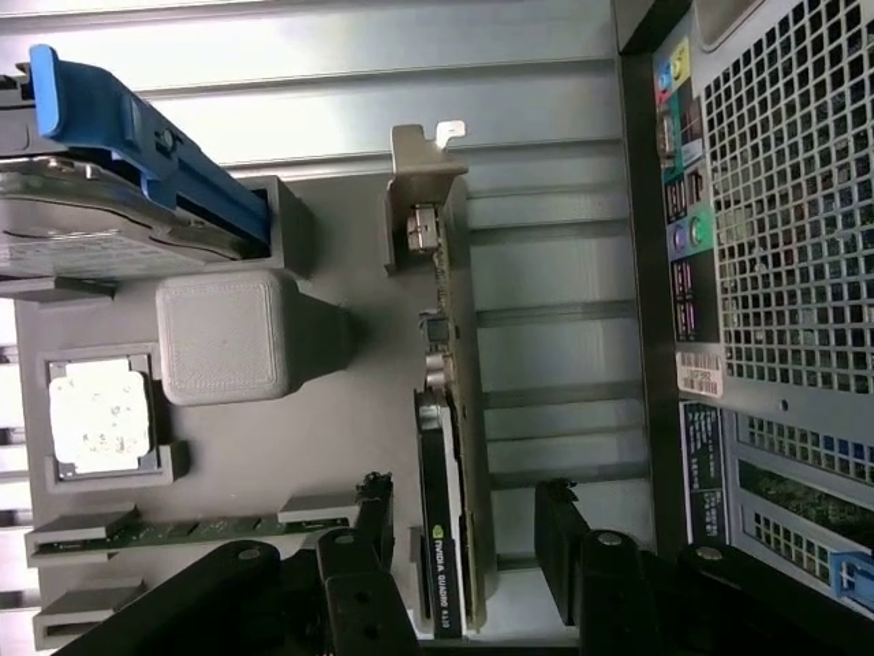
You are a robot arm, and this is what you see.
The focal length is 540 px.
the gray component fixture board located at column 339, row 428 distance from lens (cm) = 25.5
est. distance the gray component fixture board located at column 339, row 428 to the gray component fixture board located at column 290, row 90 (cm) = 16.5
